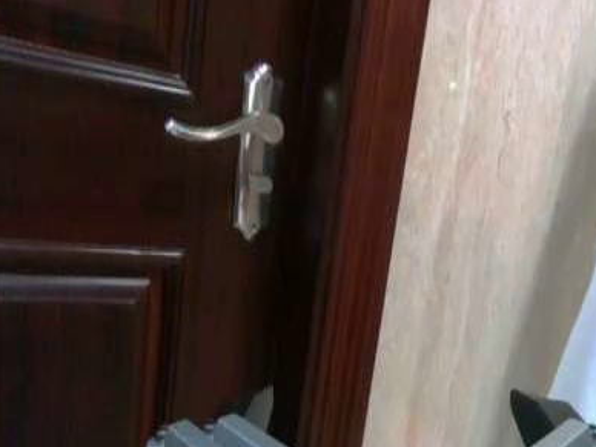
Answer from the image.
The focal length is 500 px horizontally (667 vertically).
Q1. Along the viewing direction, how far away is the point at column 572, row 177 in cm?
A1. Around 63.3cm.

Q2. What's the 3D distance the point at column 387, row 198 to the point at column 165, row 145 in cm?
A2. About 23.9cm apart.

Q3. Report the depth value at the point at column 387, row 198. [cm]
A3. About 51.7cm.

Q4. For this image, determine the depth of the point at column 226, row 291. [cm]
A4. 60.8cm, roughly.

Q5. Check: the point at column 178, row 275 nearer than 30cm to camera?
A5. no

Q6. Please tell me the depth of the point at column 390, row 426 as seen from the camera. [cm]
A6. Estimated at 60.0cm.

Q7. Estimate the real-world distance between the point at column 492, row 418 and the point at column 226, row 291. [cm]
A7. Straight line: 38.5cm.

